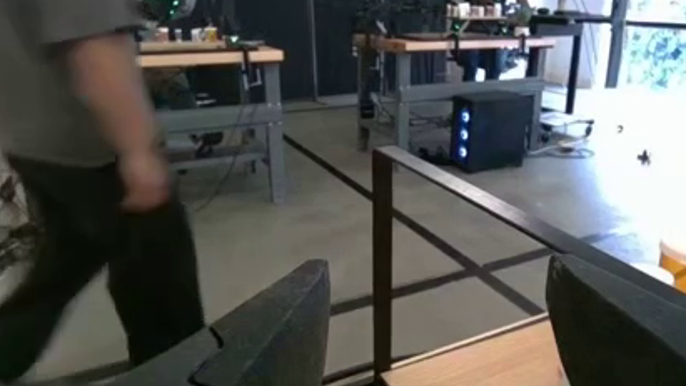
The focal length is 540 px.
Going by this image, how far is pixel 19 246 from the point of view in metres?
2.47

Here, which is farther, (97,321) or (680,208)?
(680,208)

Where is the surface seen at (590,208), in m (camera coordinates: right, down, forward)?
(1.261, 0.077, 2.657)

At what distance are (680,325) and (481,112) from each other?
313.2 centimetres

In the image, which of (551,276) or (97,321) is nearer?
(551,276)

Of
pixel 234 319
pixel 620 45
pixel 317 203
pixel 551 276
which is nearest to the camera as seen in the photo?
pixel 234 319

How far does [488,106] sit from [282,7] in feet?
5.48

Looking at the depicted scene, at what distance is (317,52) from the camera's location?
4.02 meters

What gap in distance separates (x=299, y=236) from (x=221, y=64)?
0.84 metres

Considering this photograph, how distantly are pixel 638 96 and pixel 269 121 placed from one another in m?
3.37

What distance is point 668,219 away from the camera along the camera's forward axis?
98.55 inches

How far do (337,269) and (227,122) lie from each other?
34.20 inches

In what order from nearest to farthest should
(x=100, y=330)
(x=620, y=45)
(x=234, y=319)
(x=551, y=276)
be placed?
(x=234, y=319), (x=551, y=276), (x=100, y=330), (x=620, y=45)

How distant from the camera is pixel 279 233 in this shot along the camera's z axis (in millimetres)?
2589

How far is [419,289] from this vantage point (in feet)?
6.71

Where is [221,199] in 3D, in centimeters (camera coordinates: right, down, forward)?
(-65.4, 3.5, 300.1)

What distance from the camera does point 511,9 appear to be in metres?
3.21

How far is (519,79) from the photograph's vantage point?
10.819 ft

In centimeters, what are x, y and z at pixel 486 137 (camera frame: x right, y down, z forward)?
(85.2, -32.6, 313.6)

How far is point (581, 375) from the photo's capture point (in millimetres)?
88

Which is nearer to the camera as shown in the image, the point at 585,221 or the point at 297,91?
the point at 585,221

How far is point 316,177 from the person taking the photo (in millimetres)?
3309

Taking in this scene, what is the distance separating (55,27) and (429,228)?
6.320 ft
